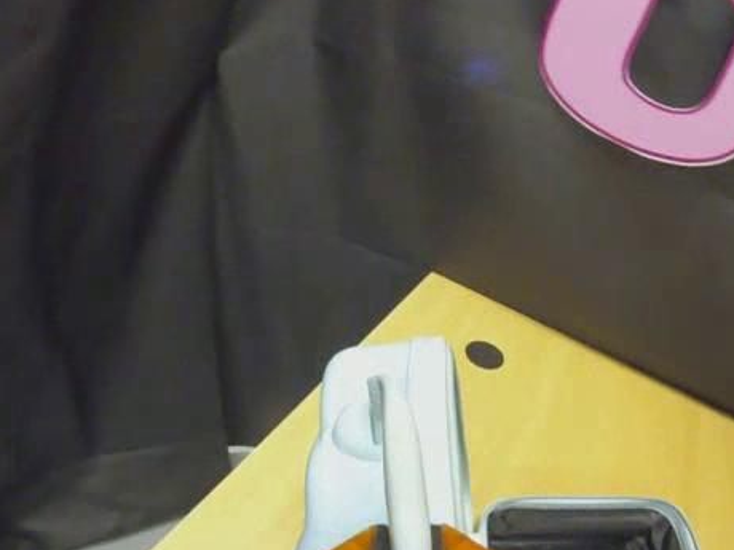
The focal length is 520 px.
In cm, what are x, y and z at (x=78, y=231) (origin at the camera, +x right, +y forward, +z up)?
(-43.5, 68.3, 8.3)

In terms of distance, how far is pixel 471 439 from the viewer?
56.1 cm

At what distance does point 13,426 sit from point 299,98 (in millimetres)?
798

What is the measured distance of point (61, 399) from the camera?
787 millimetres

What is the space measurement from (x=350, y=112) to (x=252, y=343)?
0.589 m

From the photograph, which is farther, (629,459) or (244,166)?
(244,166)

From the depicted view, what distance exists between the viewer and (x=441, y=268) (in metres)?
0.847

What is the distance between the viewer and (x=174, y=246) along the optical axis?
2.741 ft

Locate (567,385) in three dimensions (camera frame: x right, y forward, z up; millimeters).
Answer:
(288, 679, -178)

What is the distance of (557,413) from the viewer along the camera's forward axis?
2.041ft

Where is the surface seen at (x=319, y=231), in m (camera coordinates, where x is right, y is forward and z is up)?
(-0.083, 0.892, 0.087)

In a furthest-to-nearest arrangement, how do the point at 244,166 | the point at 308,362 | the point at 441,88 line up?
the point at 308,362 > the point at 244,166 > the point at 441,88

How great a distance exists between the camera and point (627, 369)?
73.9 centimetres

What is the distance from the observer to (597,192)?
627mm

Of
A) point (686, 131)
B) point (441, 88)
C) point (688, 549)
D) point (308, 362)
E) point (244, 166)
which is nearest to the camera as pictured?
point (688, 549)

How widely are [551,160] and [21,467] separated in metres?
1.100

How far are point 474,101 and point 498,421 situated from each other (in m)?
0.483

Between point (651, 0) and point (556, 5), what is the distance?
0.118 metres

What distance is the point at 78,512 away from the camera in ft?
2.990

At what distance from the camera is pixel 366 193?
836 millimetres

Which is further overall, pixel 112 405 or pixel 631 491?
pixel 112 405

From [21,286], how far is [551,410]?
0.787 meters
